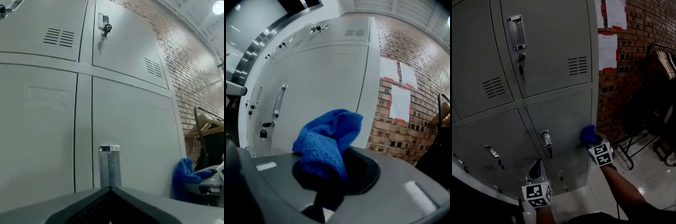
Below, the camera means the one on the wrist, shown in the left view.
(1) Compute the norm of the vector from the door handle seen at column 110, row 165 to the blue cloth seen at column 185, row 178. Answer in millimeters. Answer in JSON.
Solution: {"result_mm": 182}
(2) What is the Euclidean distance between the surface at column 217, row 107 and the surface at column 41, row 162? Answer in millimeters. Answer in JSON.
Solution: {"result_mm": 3214}
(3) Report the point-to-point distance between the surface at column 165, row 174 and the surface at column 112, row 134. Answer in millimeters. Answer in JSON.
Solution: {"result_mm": 171}
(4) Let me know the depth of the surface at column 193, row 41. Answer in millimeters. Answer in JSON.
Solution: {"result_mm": 3269}
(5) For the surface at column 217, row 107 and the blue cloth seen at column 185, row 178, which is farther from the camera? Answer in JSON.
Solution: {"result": "surface at column 217, row 107"}
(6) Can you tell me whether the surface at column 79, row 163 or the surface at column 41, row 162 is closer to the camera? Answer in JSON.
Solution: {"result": "surface at column 41, row 162"}
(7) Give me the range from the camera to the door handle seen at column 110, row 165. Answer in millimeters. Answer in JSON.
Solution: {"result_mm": 199}
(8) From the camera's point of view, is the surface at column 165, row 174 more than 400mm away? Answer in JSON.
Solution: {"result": false}
